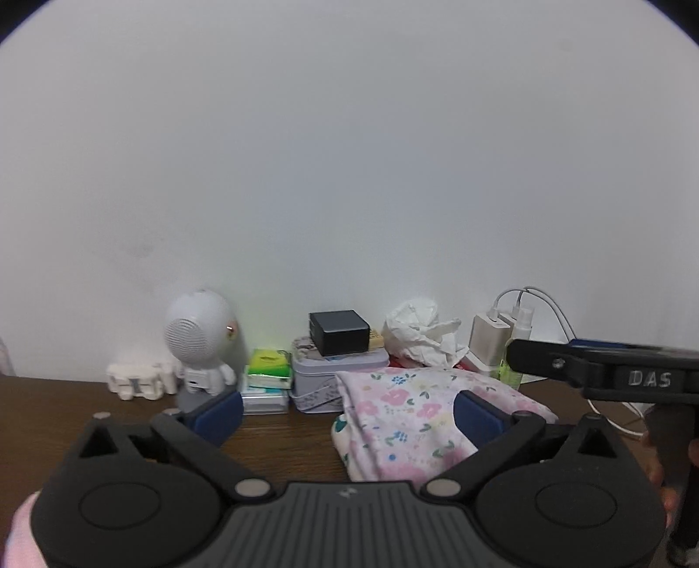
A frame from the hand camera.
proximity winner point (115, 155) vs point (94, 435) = point (94, 435)
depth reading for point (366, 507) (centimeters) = 5
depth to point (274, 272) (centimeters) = 37
